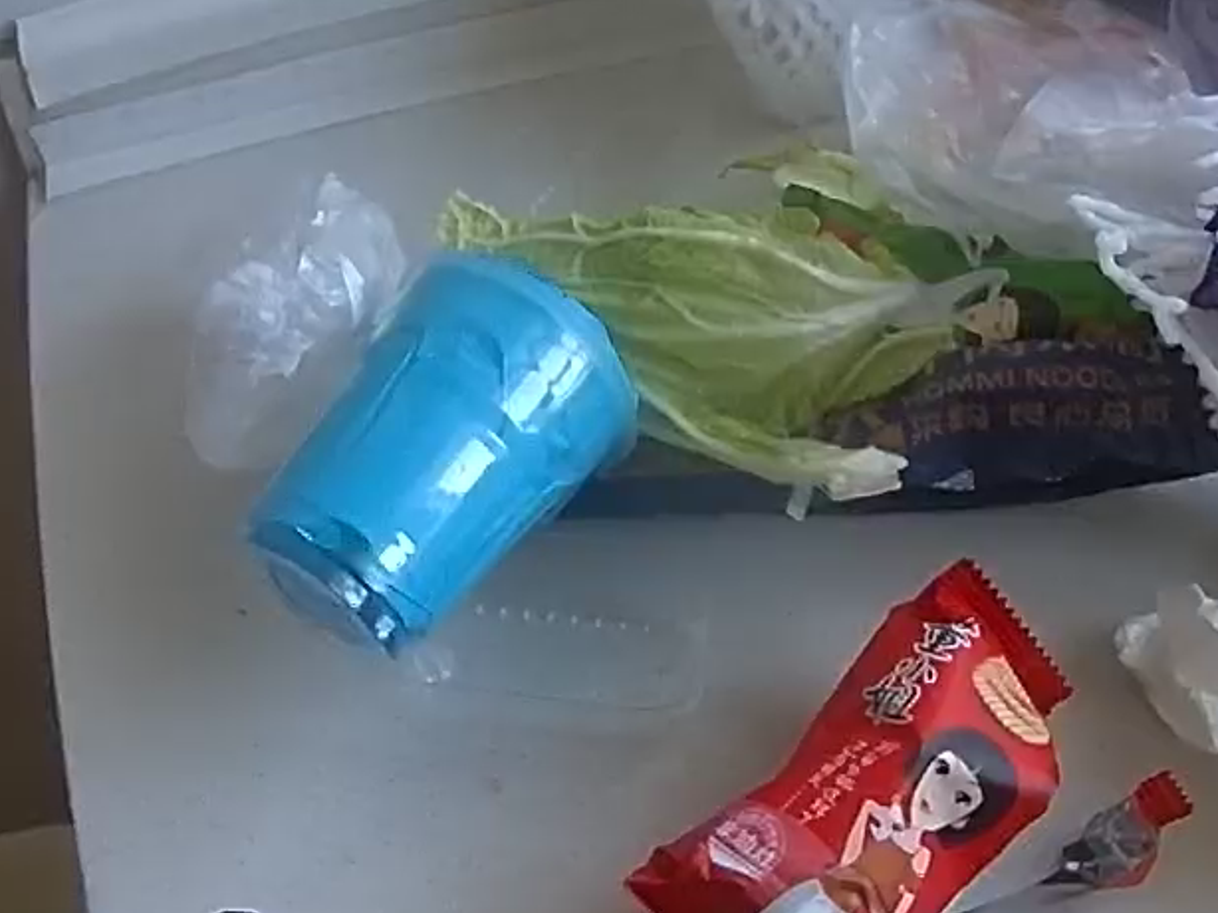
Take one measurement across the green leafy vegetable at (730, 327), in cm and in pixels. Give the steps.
Real size: about 13.3 cm
Edges: (439, 232), (904, 384)
Size in pixels = sqrt((904 - 439)^2 + (384 - 232)^2) = 489 px
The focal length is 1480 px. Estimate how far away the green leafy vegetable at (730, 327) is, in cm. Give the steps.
Distance = focal length * real size / size in pixels = 1480 * 13.3 / 489 = 40.3 cm
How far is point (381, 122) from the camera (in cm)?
50.1
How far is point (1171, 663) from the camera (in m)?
0.370
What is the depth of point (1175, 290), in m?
0.336
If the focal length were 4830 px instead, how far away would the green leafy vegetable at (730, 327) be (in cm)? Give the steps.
Distance = focal length * real size / size in pixels = 4830 * 13.3 / 489 = 131.4 cm
